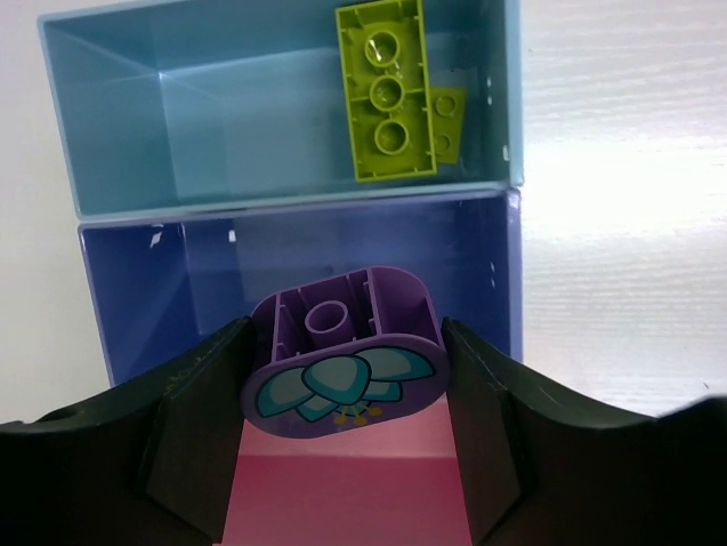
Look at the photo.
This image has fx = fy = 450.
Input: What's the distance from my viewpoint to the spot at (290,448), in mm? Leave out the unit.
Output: 258
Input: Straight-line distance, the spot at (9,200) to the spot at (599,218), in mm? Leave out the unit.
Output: 321
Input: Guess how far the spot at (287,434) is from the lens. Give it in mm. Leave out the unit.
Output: 133
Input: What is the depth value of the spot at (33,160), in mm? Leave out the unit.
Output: 251
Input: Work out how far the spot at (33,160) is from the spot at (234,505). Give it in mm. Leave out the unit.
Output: 218
